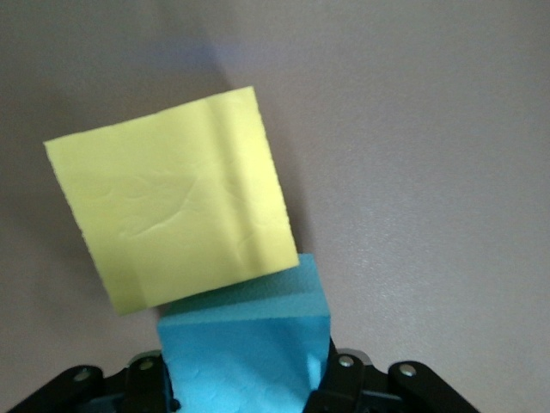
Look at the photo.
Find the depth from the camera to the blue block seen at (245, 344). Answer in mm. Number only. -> 112
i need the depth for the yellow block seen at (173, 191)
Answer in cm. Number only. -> 10.2
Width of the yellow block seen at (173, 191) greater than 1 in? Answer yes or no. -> Yes
